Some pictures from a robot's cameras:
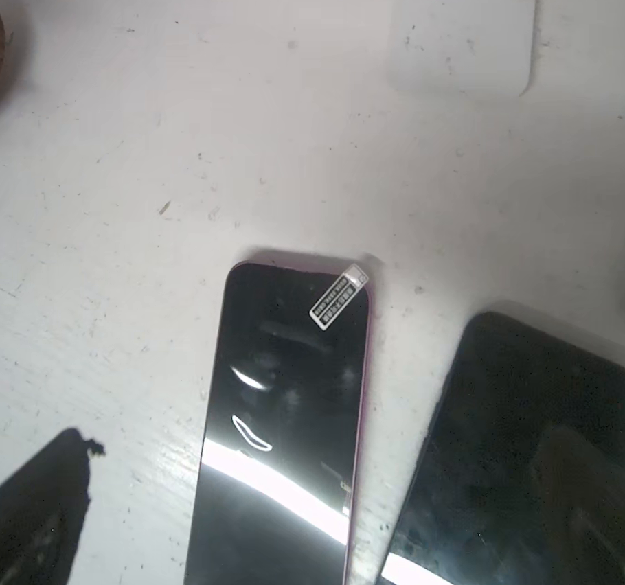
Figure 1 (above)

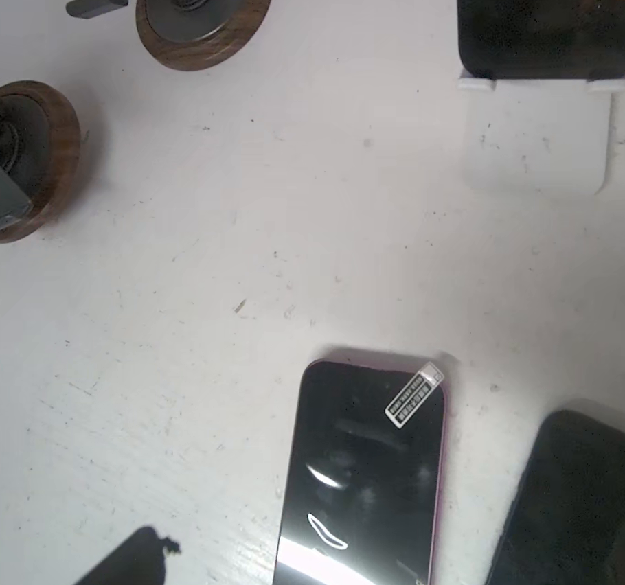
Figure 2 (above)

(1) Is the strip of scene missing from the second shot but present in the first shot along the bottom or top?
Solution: Bottom
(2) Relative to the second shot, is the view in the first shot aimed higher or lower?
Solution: Lower
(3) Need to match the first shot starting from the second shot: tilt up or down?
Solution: Down
